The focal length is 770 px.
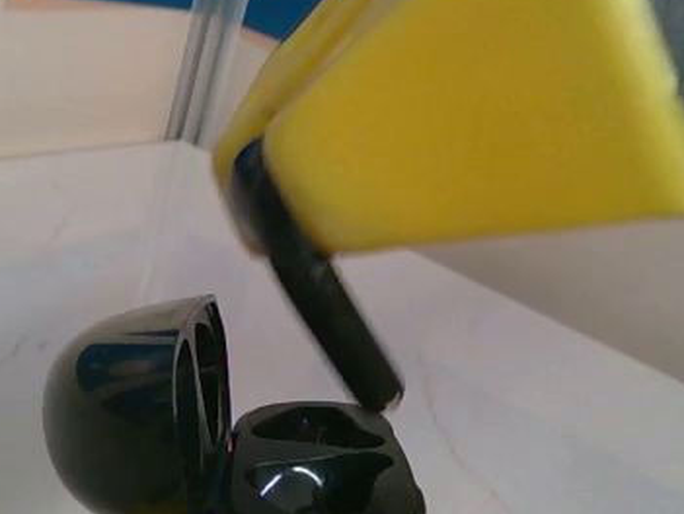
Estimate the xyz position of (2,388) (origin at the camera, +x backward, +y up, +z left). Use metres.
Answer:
(-0.363, -0.064, 0.166)

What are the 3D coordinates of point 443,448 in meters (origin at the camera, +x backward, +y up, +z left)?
(-0.441, -0.112, -0.059)

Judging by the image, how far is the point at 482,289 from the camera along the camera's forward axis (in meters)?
0.713

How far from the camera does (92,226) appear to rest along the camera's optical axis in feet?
1.863

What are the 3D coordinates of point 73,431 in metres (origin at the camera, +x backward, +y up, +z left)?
(-0.071, -0.017, 0.025)

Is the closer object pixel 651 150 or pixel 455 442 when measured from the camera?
pixel 651 150

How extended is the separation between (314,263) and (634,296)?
69.5cm

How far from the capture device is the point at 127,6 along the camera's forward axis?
0.739m

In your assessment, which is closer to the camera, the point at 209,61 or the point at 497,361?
the point at 497,361

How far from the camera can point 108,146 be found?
0.793m

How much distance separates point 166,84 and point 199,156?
0.097 m

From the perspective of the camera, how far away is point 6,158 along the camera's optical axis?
0.678 meters

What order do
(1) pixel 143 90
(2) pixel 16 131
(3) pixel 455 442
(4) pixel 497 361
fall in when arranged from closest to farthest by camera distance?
(3) pixel 455 442 → (4) pixel 497 361 → (2) pixel 16 131 → (1) pixel 143 90

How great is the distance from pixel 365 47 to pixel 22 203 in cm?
54.7

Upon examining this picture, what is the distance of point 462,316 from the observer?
638mm

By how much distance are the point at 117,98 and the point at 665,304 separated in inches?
22.28

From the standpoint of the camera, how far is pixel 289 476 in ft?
0.255

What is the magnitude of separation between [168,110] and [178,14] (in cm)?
10.4

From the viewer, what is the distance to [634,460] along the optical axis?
1.647ft

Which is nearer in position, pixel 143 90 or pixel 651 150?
pixel 651 150

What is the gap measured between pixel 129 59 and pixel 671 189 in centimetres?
76.6

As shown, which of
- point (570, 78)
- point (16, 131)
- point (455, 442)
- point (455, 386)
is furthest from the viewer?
point (16, 131)

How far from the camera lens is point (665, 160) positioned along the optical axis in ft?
0.227
